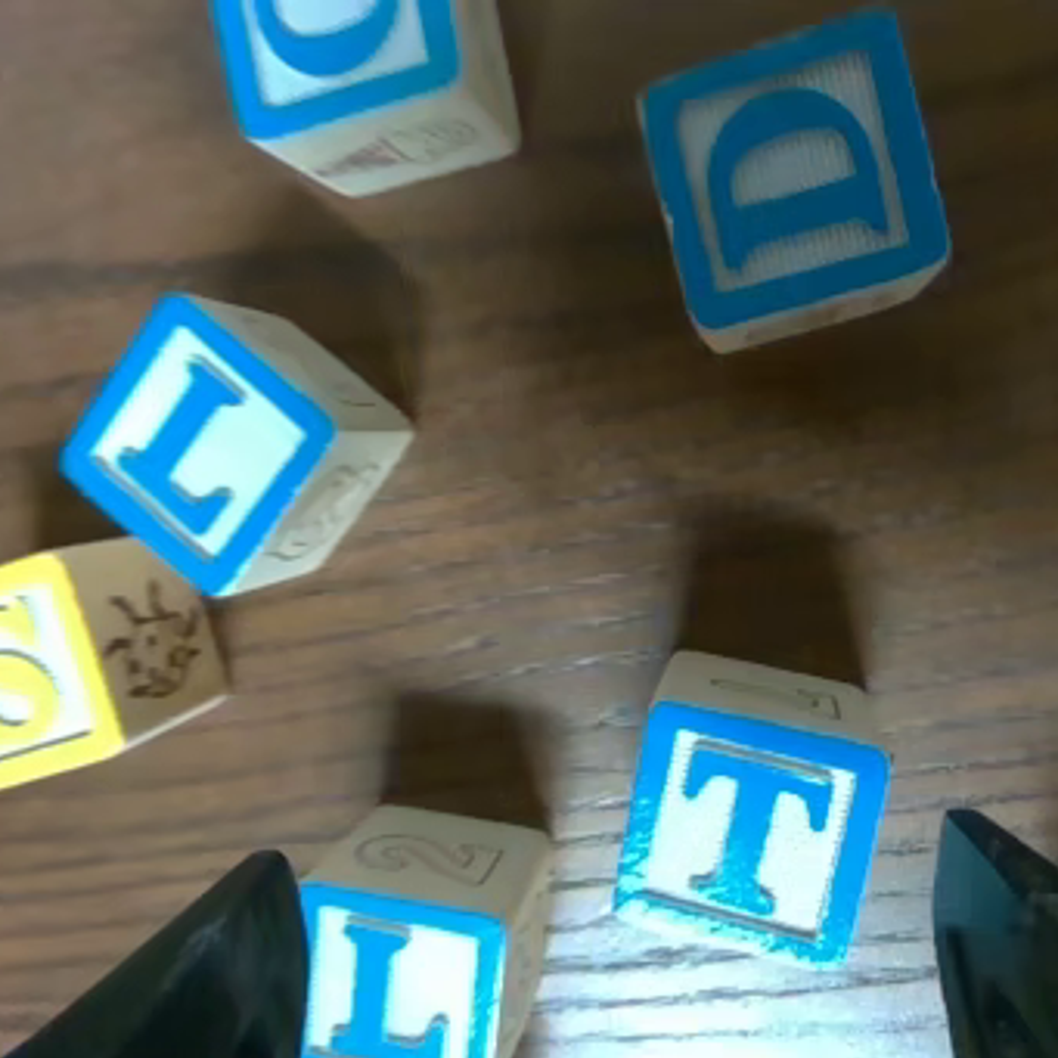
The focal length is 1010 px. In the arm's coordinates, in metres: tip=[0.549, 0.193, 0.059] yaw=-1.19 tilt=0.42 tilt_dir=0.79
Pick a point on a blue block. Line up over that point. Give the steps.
Blue block: pixel (761, 792)
Going straight down, the gripper lands at: (633, 818)
Gap right in the image ≈ 0.015 m
Gap up in the image ≈ 0.004 m
Image right, in the arm's axes = (cos(yaw), sin(yaw)) = (cos(-1.19), sin(-1.19)) = (0.372, -0.928)
Image up, in the arm's axes = (-sin(yaw), cos(yaw)) = (0.928, 0.372)
Move = gap right × image right + gap up × image up = 0.015 × (0.372, -0.928) + 0.004 × (0.928, 0.372) = (0.009, -0.012) m
New position = tip + move = (0.549, 0.193) + (0.009, -0.012) = (0.558, 0.181) m
Distance to move = √(0.009² + (-0.012)²) = 0.015 m
Lined up already (within 0.02 m)? 0.015 < 0.02, so yes
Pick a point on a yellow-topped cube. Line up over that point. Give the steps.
Yellow-topped cube: pixel (57, 650)
Going straight down, the gripper lands at: (633, 818)
Gap right in the image ≈ -0.081 m
Gap up in the image ≈ 0.018 m
Image right, in the arm's axes = (cos(yaw), sin(yaw)) = (cos(-1.19), sin(-1.19)) = (0.372, -0.928)
Image up, in the arm's axes = (-sin(yaw), cos(yaw)) = (0.928, 0.372)
Move = gap right × image right + gap up × image up = -0.081 × (0.372, -0.928) + 0.018 × (0.928, 0.372) = (-0.013, 0.082) m
New position = tip + move = (0.549, 0.193) + (-0.013, 0.082) = (0.536, 0.275) m
Distance to move = √((-0.013)² + 0.082²) = 0.083 m
Lined up already (within 0.02 m)? 0.083 ≥ 0.02, so no
